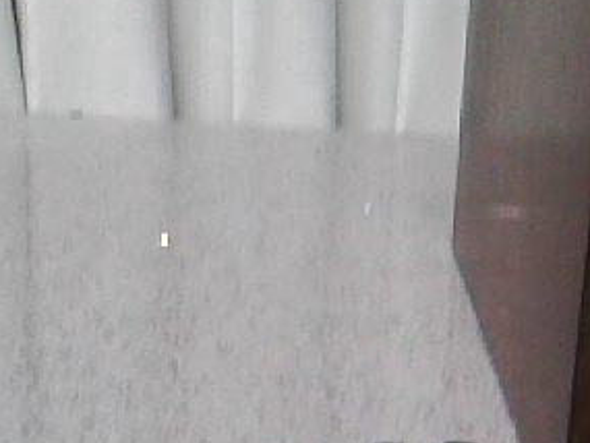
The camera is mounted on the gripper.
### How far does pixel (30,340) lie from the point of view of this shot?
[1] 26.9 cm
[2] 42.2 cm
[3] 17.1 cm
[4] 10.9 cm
2

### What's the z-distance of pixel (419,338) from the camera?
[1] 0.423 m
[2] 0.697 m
1

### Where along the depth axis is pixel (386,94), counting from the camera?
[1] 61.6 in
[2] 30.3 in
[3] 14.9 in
2

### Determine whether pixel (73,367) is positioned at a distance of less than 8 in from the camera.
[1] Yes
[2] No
2

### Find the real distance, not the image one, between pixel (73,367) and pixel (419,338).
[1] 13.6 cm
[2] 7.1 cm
1

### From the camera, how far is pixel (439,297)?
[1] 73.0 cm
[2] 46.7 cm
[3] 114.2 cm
2

